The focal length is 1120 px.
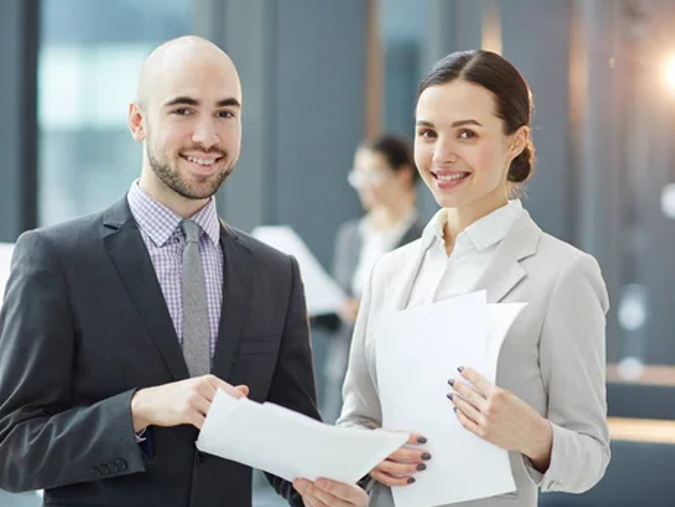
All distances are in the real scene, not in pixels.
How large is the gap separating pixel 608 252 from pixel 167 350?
3437 millimetres

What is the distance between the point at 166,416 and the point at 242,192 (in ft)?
10.5

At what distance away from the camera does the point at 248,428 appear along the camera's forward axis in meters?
1.47

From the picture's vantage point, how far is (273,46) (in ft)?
17.5

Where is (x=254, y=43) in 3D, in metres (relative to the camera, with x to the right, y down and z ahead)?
(-0.34, -0.87, 4.63)

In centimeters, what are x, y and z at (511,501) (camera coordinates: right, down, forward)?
(26, 36, 166)

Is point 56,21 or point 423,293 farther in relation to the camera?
point 56,21

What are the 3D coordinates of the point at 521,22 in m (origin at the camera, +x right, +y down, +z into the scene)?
(0.58, -0.73, 3.58)

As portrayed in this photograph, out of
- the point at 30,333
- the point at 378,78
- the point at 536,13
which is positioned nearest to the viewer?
the point at 30,333

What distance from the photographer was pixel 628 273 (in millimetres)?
8444

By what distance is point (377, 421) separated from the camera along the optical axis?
1784 millimetres

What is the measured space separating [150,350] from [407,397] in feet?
1.26

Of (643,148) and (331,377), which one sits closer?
(331,377)

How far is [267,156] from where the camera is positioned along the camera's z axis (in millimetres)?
5212

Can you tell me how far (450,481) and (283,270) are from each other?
462 millimetres

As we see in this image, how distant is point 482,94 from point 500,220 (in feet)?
0.64

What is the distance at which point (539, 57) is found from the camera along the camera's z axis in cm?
298

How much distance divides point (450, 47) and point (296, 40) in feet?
5.96

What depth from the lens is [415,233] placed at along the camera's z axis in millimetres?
4196

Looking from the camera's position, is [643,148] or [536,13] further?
[643,148]

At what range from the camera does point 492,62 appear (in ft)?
5.47

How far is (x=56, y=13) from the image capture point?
17.1 ft

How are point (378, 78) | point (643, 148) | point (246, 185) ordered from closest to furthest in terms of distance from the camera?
point (246, 185) → point (378, 78) → point (643, 148)
